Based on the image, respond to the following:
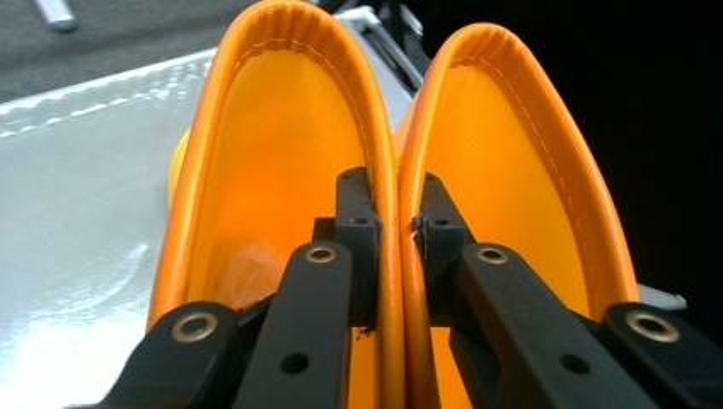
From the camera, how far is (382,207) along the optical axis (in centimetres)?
9.2

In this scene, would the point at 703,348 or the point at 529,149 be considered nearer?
the point at 703,348

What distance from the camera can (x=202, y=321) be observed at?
0.06m

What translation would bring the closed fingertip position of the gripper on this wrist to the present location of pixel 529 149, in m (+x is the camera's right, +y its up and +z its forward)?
(0.078, 0.023, 0.074)

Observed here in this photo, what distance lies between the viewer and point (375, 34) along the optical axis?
40.4cm

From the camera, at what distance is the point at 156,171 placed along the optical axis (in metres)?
0.30

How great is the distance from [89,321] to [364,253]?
0.27 metres

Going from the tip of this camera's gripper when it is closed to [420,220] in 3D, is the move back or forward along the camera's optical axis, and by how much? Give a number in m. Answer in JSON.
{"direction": "back", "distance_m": 0.018}

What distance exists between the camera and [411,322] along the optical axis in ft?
0.27

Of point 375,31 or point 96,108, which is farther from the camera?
point 375,31

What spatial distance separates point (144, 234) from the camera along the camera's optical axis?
0.29 m

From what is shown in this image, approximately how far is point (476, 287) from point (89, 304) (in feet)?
0.97

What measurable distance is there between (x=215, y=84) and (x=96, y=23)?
1.52 m

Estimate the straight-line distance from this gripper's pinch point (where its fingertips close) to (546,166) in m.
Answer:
0.11

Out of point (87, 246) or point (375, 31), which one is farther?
point (375, 31)

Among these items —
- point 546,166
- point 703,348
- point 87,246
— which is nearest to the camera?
point 703,348

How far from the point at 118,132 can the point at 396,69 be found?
0.28 m

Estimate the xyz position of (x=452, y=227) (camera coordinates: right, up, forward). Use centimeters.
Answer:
(2.1, -0.5, 8.4)

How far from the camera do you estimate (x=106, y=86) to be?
292mm

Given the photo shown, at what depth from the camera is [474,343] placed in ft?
0.24

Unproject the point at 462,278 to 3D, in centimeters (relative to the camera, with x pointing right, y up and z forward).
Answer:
(2.1, -1.5, 7.6)

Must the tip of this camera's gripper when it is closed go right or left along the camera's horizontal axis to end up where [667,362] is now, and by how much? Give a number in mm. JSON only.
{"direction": "right", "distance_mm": 41}

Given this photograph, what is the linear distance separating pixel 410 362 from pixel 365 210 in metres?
0.04

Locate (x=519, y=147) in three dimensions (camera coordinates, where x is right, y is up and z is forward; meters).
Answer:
(0.078, 0.028, 0.183)

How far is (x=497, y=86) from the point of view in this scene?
0.18 metres

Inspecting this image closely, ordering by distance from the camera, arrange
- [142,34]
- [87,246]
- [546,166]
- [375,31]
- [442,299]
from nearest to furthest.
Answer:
1. [442,299]
2. [546,166]
3. [87,246]
4. [375,31]
5. [142,34]

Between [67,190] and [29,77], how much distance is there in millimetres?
1174
